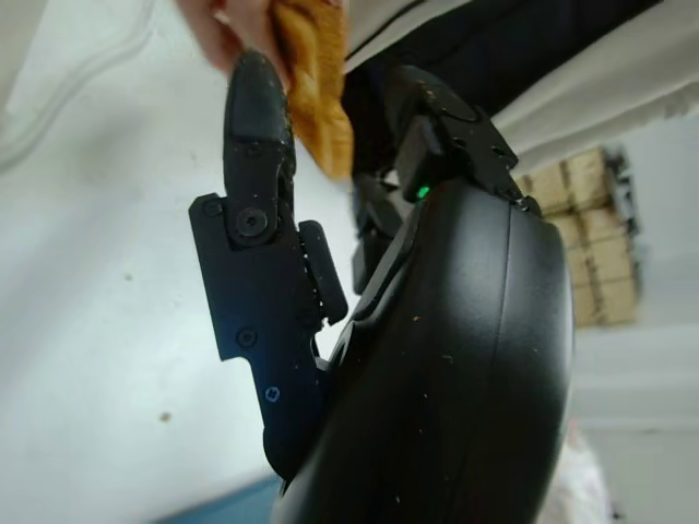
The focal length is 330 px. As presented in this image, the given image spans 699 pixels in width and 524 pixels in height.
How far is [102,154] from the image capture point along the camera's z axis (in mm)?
220

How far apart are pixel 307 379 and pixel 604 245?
9.295 ft

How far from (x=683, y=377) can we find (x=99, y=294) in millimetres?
3578

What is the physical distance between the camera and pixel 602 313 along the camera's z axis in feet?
7.85

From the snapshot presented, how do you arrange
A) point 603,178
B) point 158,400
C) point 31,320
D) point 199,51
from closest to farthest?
point 31,320, point 158,400, point 199,51, point 603,178

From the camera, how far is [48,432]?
16.9cm

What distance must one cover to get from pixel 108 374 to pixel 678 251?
124.23 inches

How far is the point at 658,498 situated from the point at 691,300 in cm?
137.3

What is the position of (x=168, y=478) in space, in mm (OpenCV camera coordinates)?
(-112, 147, 215)

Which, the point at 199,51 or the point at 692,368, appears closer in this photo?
the point at 199,51

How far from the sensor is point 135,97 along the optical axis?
245 millimetres

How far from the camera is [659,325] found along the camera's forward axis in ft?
7.73

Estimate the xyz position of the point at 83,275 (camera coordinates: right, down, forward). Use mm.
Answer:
(-155, 12, 199)

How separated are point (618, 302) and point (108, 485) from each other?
301.4 cm

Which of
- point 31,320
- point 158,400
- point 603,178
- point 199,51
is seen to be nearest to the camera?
point 31,320

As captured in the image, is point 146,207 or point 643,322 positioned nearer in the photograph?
point 146,207

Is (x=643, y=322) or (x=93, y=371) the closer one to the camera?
(x=93, y=371)

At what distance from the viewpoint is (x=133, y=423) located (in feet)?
0.67

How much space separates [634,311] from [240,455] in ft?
9.72

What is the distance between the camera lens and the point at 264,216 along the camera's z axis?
78mm

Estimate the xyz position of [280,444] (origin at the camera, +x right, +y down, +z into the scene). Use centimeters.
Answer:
(-1.2, 3.8, 6.7)

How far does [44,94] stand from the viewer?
199 millimetres

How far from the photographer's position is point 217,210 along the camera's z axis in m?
0.08
